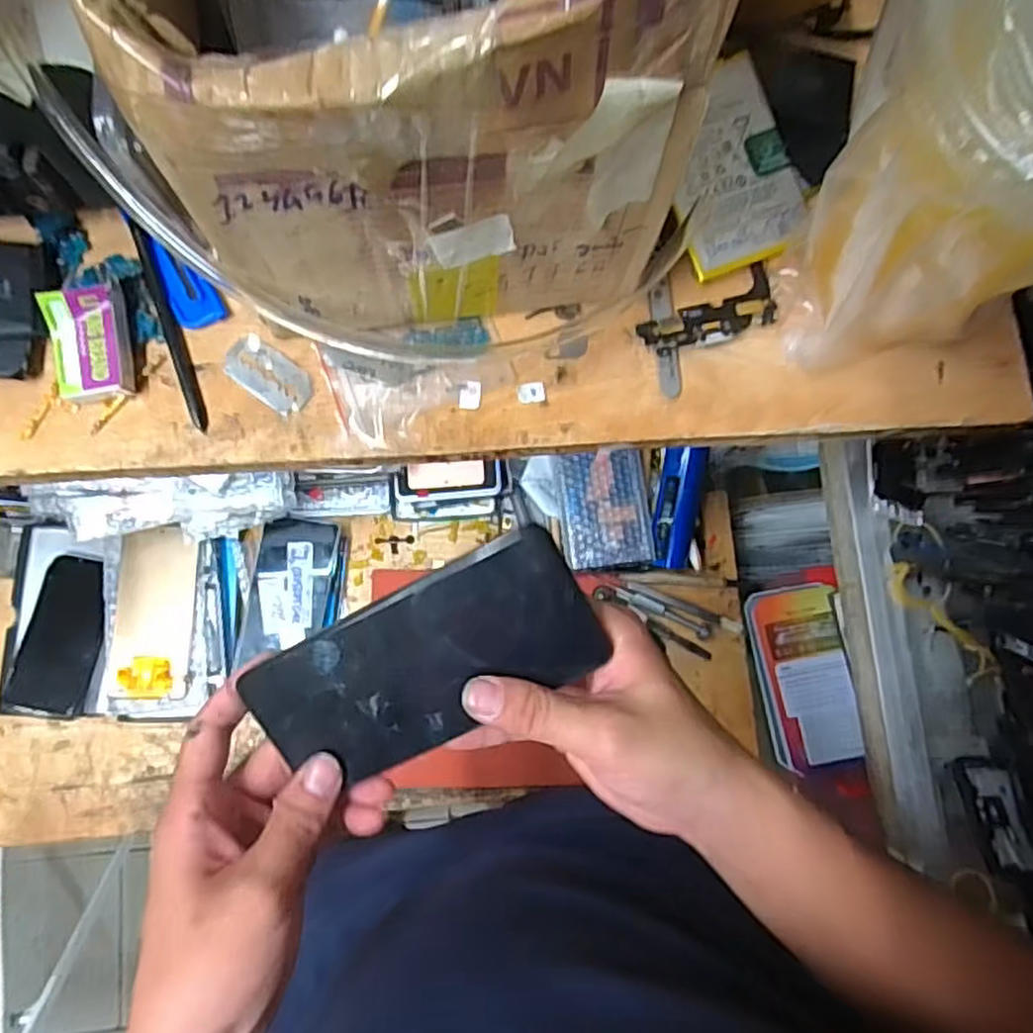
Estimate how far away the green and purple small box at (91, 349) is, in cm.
30.5
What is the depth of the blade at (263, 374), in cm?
32.0
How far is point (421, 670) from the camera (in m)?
0.32
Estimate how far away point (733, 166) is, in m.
0.32
